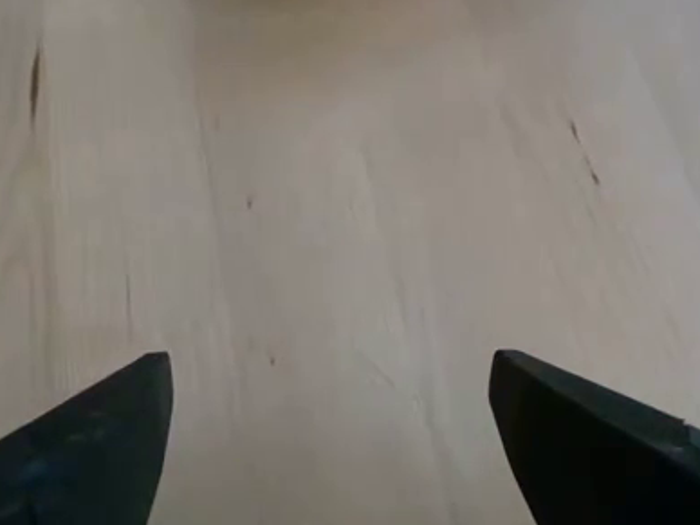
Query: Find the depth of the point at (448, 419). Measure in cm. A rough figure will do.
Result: 16
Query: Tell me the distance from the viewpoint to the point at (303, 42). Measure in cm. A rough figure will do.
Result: 19
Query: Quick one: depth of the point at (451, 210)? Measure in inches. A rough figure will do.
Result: 7
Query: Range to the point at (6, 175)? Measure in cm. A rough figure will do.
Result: 17
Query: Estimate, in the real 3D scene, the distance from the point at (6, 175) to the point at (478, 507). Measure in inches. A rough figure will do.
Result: 6
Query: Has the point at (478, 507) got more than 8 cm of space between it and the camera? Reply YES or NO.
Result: YES.
